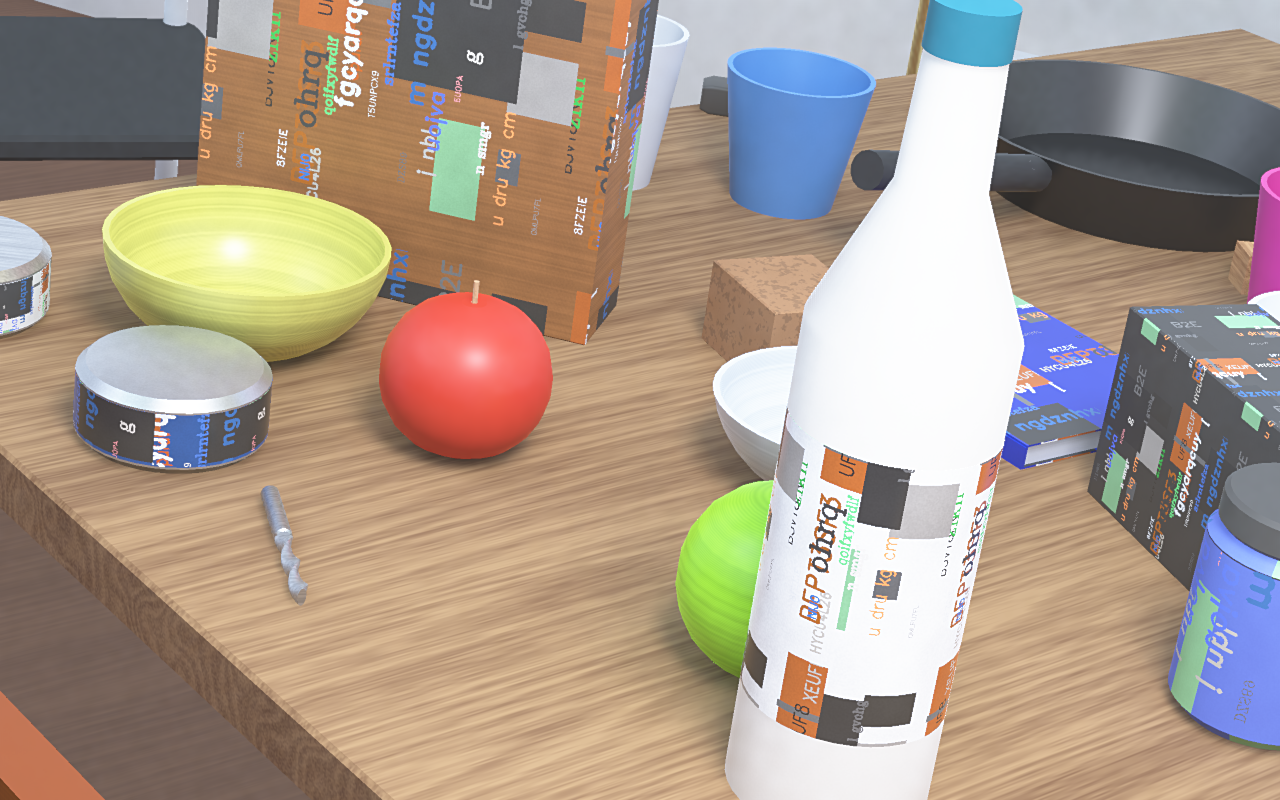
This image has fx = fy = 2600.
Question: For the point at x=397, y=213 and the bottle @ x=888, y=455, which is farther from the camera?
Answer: The point at x=397, y=213

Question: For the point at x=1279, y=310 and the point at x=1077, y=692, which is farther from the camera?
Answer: The point at x=1279, y=310

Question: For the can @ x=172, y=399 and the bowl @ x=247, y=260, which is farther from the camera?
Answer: The bowl

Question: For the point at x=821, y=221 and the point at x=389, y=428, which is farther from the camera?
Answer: The point at x=821, y=221

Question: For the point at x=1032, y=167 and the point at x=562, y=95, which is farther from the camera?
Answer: The point at x=1032, y=167

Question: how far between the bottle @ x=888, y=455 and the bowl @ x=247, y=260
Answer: Roughly 1.7 feet

